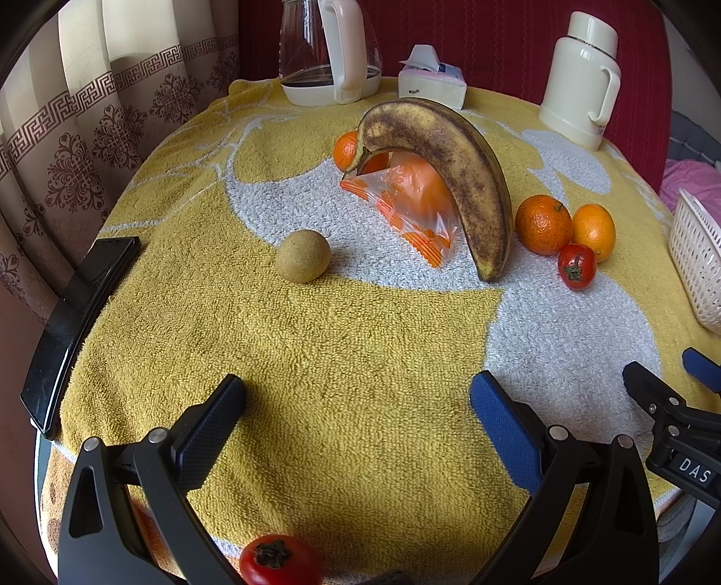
If this photo were printed on thin paper and held up to a light, would the tissue pack look to the right or left of the tan round fruit at [303, 255] when seen from the back?

left

A puck slides from the red tomato at [577, 267] horizontally toward the right border of the image. Will it go over the image's central vertical line?

no

If you cropped inward from the right edge of this photo, which would be cut off first, the small orange at [345, 149] or the brown-spotted banana?

the brown-spotted banana

Suppose the picture is drawn on a screen starting at its bottom row. Which shows up first, the tan round fruit at [303, 255] or the brown-spotted banana?

the tan round fruit

Would turning the camera right reduce the error in centring the red tomato at [577, 267]?

yes

In this photo, which edge of the tan round fruit at [303, 255] faces toward the tissue pack: left or right?

right

